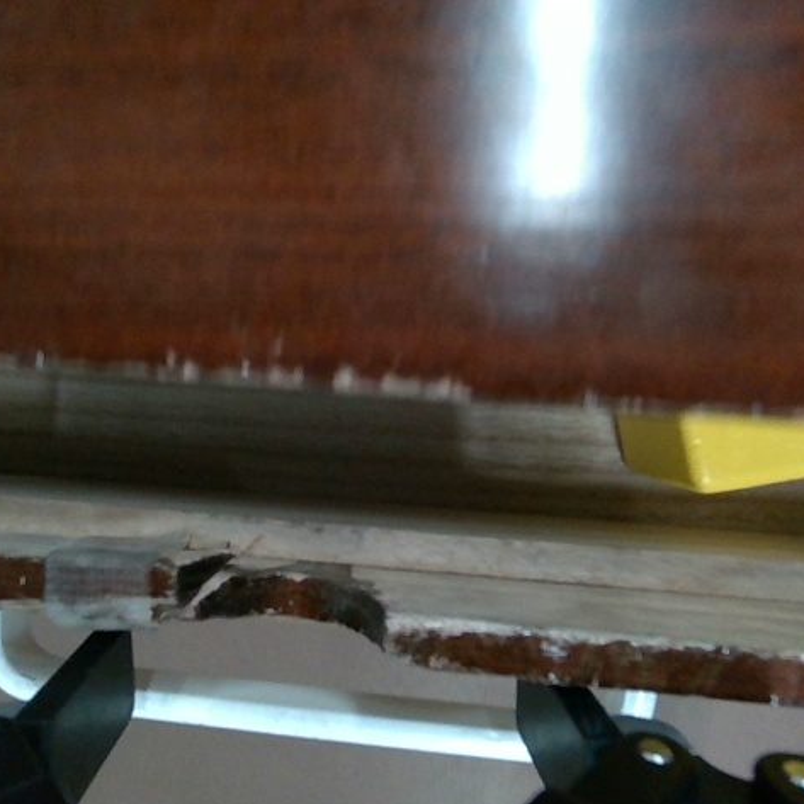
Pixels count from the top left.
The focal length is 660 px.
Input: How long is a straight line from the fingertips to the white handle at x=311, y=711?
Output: The fingertips are 1.3 in from the white handle at x=311, y=711.
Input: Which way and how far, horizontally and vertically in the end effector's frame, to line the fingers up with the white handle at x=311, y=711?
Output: The sideways and vertical offset from the gripper's axis to the white handle at x=311, y=711 is 0.2 in left and 1.0 in down.
